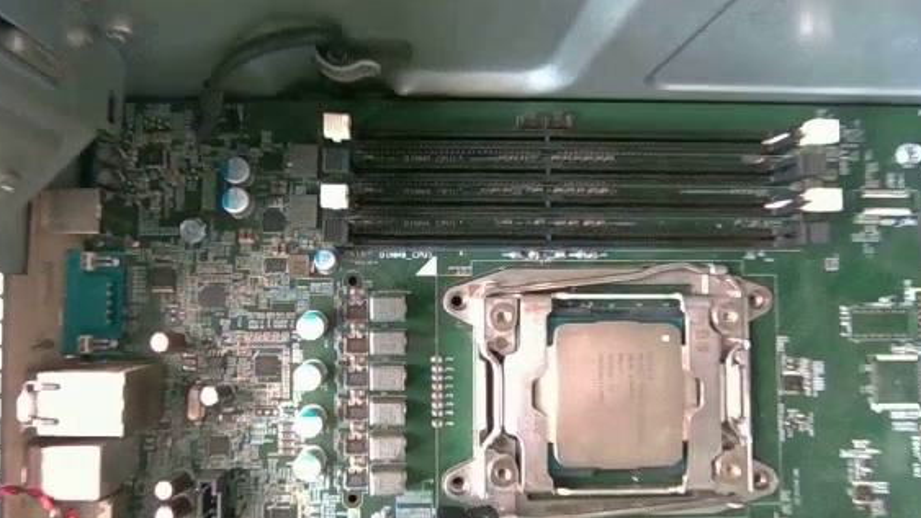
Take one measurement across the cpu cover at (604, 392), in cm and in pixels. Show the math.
Physical size ≈ 8.4 cm
Edge pixels: (475, 394), (750, 391)
Size in pixels = √((750 − 475)² + (394 − 391)²) = 275 px
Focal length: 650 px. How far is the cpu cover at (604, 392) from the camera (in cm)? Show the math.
Distance = focal length × physical size / size in pixels = 650 × 8.4 / 275 = 19.9 cm
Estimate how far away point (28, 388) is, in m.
0.166
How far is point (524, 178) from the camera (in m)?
0.200
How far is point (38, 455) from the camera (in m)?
0.167
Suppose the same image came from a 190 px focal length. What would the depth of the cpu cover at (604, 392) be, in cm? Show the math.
Distance = focal length × physical size / size in pixels = 190 × 8.4 / 275 = 5.8 cm
